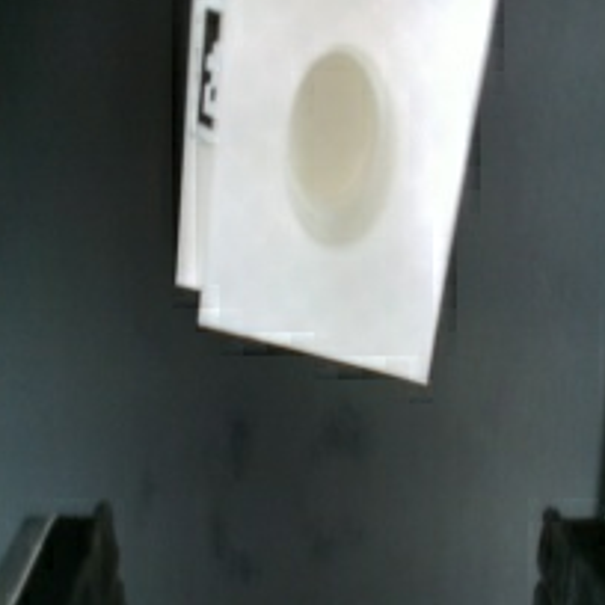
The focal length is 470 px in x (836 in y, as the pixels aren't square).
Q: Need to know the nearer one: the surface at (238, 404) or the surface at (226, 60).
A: The surface at (226, 60)
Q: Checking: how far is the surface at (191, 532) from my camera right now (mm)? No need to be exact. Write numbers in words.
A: One hundred ninety-two millimetres
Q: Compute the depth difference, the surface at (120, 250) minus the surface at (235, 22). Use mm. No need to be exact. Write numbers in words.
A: Seventy-three millimetres
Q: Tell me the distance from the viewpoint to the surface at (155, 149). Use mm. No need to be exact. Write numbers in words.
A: One hundred sixty-three millimetres
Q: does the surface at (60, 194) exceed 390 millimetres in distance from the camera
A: No
